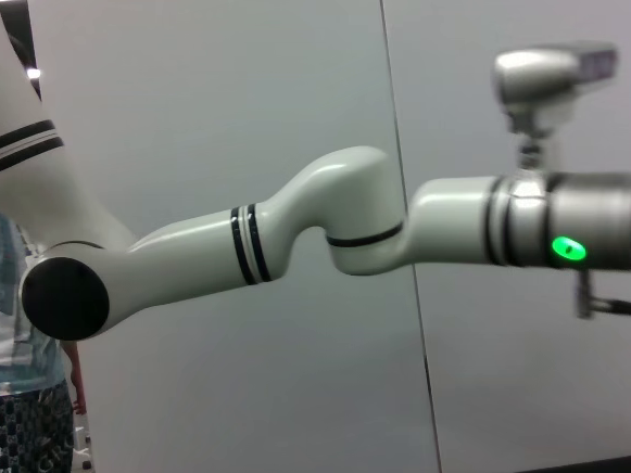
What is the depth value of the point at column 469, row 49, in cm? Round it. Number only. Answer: 76
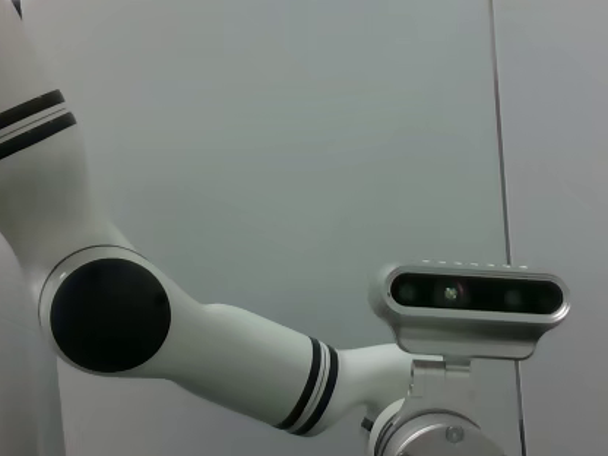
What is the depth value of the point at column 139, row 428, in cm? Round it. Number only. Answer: 76
